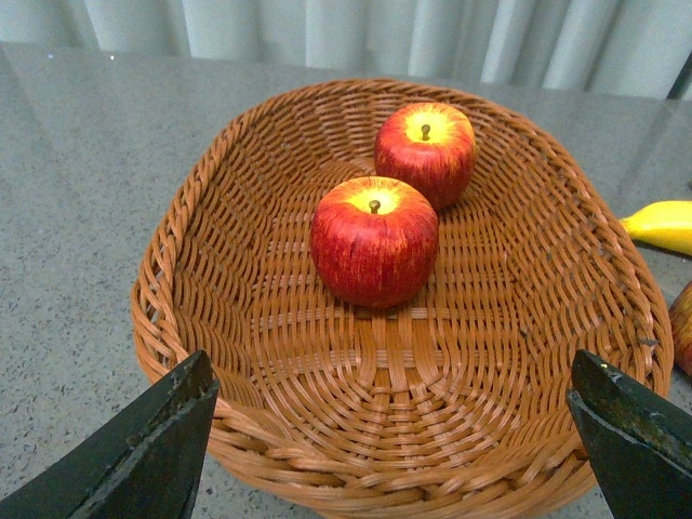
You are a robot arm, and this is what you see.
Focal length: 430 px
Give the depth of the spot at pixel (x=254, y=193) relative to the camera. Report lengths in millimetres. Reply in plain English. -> The estimated depth of the spot at pixel (x=254, y=193) from the camera is 297mm.
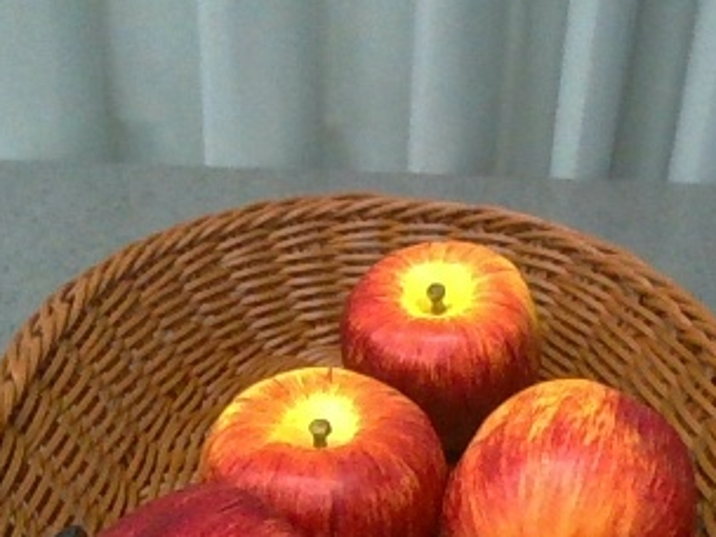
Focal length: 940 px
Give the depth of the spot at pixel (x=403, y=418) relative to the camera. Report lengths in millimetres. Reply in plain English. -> The estimated depth of the spot at pixel (x=403, y=418) from the camera is 259mm.
